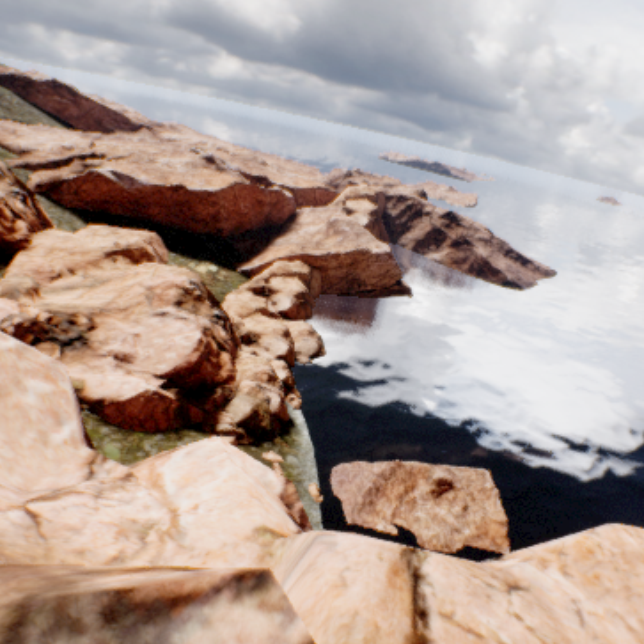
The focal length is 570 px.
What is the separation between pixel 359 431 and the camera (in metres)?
50.9

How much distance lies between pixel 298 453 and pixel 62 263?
28765 mm

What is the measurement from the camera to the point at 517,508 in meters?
44.4

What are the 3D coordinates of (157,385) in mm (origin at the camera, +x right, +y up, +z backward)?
(-12030, -4940, -42571)

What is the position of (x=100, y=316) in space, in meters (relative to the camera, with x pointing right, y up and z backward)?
(-17.53, 0.17, -46.70)

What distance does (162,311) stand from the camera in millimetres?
47652

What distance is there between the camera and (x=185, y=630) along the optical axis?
4.09 meters

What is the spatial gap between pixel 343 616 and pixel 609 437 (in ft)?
195

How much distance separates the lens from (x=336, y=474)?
43.9m

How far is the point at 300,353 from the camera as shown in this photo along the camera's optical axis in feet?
207

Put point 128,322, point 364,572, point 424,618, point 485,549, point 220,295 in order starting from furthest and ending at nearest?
1. point 220,295
2. point 128,322
3. point 485,549
4. point 364,572
5. point 424,618

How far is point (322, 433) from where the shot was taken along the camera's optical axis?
4965 cm

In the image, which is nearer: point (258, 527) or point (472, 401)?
point (258, 527)

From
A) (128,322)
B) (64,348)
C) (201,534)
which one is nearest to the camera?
(201,534)

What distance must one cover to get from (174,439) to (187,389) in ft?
16.3

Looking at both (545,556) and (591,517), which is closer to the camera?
(545,556)

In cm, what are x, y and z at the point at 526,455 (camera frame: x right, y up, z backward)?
(1954, -1287, -5218)

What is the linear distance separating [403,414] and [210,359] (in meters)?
20.2

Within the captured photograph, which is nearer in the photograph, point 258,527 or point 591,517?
point 258,527

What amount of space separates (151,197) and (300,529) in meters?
71.7

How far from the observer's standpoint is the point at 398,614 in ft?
27.1

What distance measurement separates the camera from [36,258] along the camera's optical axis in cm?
5413

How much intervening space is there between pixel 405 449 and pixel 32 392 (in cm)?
3844
